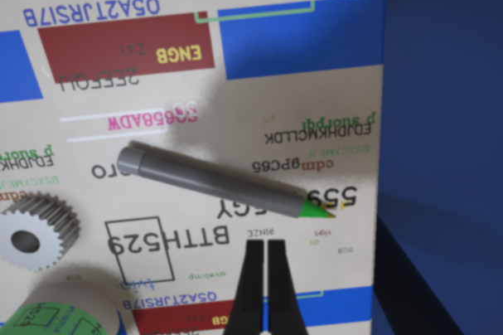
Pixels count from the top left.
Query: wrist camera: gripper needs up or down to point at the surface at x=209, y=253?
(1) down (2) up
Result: 1
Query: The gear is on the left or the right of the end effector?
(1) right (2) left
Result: 2
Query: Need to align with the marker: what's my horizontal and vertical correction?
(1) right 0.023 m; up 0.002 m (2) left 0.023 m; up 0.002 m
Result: 2
